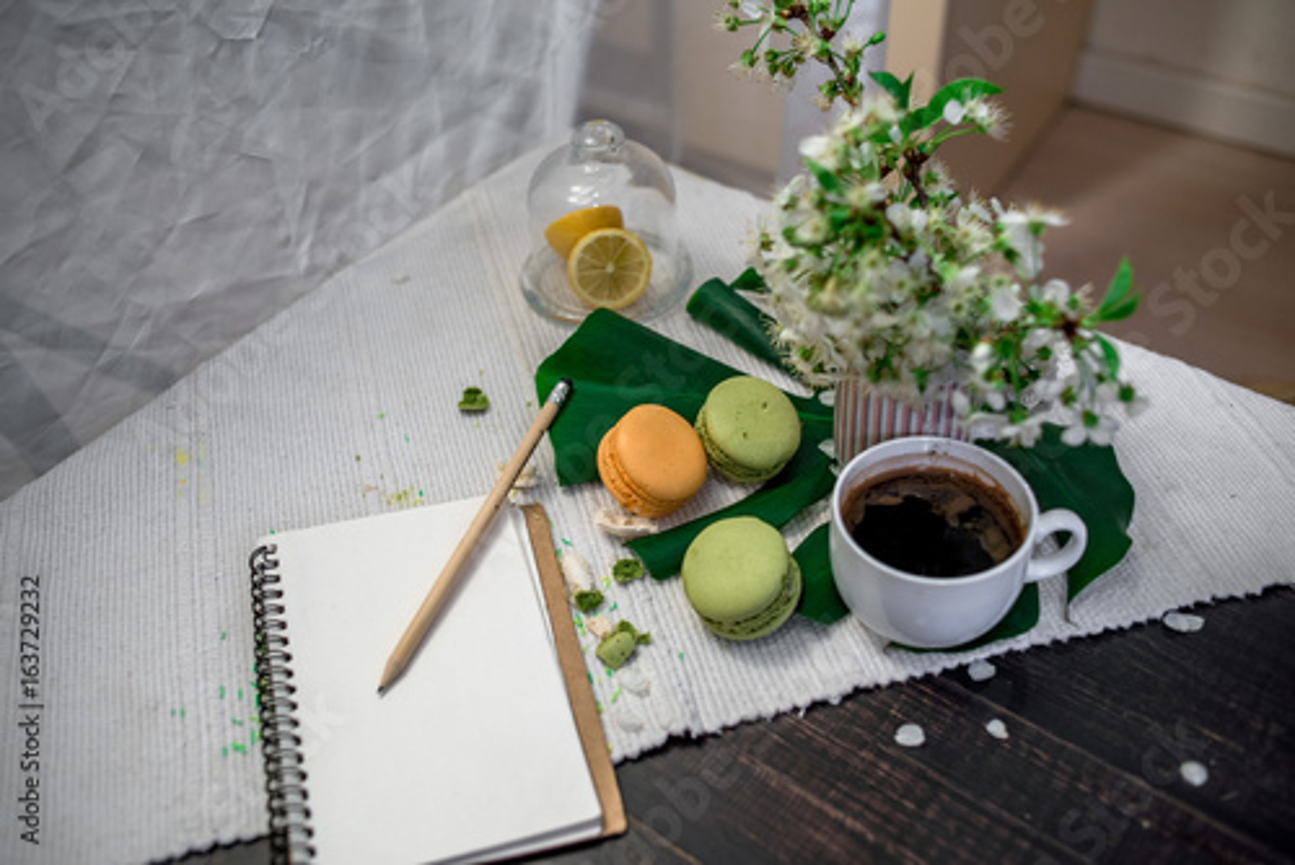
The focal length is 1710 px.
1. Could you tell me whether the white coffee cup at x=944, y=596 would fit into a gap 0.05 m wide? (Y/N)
N
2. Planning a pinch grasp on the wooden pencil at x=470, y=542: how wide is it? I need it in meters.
0.006 m
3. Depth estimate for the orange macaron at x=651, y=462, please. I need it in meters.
0.789 m
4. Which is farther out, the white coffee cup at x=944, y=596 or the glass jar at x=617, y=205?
the glass jar
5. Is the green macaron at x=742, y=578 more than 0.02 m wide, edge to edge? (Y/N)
Y
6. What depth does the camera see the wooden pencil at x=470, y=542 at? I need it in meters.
0.782 m
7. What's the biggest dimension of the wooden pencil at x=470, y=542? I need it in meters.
0.163 m
